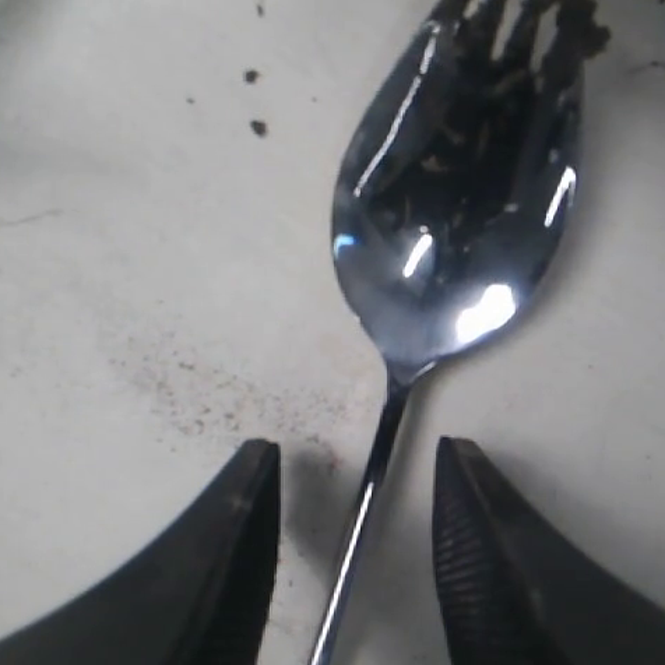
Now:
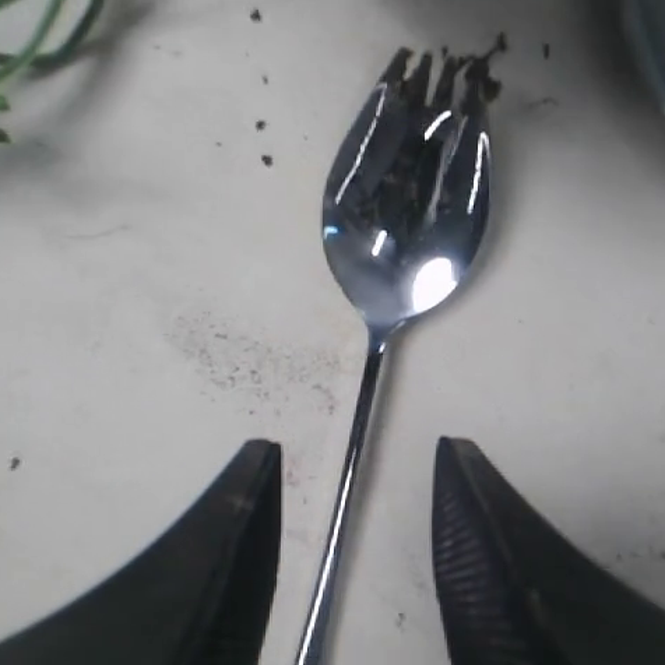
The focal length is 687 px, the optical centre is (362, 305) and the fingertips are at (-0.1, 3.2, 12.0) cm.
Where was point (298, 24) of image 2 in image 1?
out of view
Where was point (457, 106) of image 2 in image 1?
[539, 62]
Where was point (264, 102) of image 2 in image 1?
[258, 44]
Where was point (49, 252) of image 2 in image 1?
out of view
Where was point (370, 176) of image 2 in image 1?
[405, 160]
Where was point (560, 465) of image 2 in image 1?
[628, 552]
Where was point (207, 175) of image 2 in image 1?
[174, 143]
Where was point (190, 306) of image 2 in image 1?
[146, 324]
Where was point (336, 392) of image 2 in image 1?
[338, 446]
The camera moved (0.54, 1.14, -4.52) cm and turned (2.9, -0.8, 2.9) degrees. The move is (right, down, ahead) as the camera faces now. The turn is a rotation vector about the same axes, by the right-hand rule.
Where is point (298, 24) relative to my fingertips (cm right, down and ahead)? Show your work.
In image 1: out of view, so can't triangulate
Depth ≈ 15.9 cm
Right of the camera = (x - centre x) * depth / focal length = (298 - 362) * 15.9 / 687 = -1.5 cm
Down from the camera = (y - centre y) * depth / focal length = (24 - 305) * 15.9 / 687 = -6.5 cm
Offset = (right, down, depth) - fingertips = (-1.5, -6.5, 15.9) - (-0.1, 3.2, 12.0) = (-1.4, -9.7, 3.9) cm
Between the fingers? no
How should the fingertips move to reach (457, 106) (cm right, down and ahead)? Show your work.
In image 1: (539, 62)
Lens distortion: small
With the camera's turn undone = (539, 62) rotated by (-2.9, 0.8, -2.9) degrees = (535, 91)
Shift in x = 535 - 457 = 78 px
Pixels from centre = 535 - 362 = 173 px
Depth = (focal length * move right - pixels from centre * move ahead) / shift = (687 * 0.54 - 173 * (-4.52)) / 78 = (370.98 - (-781.96)) / 78 = 1152.94 / 78 = 14.8 cm
Right of the camera = (x - centre x) * depth / focal length = (457 - 362) * 14.8 / 687 = 2.0 cm
Down from the camera = (y - centre y) * depth / focal length = (106 - 305) * 14.8 / 687 = -4.3 cm
Offset = (right, down, depth) - fingertips = (2.0, -4.3, 14.8) - (-0.1, 3.2, 12.0) = (2.1, -7.5, 2.8) cm
Between the fingers? no
